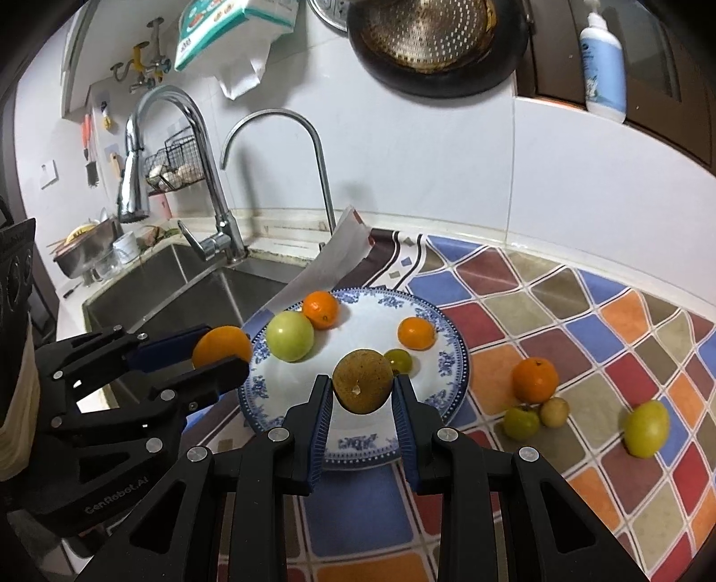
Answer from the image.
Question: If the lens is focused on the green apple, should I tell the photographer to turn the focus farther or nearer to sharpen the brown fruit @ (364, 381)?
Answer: Nearer

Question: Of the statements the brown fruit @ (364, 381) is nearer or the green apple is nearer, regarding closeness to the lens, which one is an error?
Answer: The green apple is nearer

